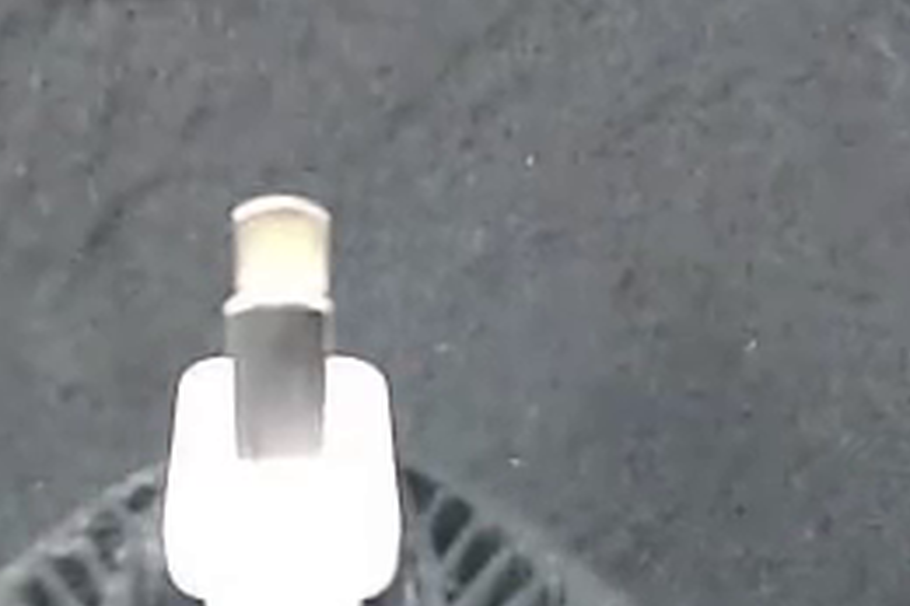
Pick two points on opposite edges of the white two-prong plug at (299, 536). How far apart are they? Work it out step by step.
Real size ≈ 1.7 cm
Endpoints: (166, 523), (396, 546)
Size in pixels = √((396 − 166)² + (546 − 523)²) = 231 px
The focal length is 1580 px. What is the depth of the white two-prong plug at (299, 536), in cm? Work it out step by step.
Depth = focal length × real size / size in pixels = 1580 × 1.7 / 231 = 11.6 cm
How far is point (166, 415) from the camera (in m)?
0.184
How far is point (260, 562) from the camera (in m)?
0.112
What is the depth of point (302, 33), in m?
0.194
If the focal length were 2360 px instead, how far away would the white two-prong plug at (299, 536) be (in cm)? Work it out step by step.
Depth = focal length × real size / size in pixels = 2360 × 1.7 / 231 = 17.4 cm
